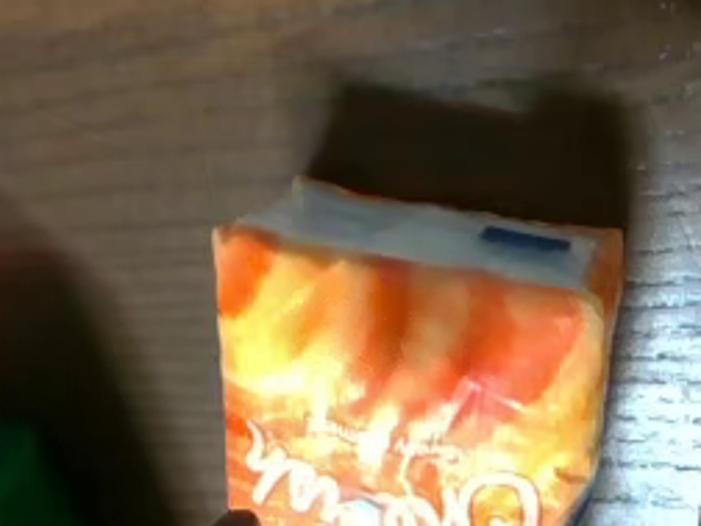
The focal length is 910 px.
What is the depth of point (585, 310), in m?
0.106
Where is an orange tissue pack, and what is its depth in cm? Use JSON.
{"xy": [410, 313], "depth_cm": 11.0}
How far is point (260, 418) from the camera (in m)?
0.120
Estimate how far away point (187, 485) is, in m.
0.176
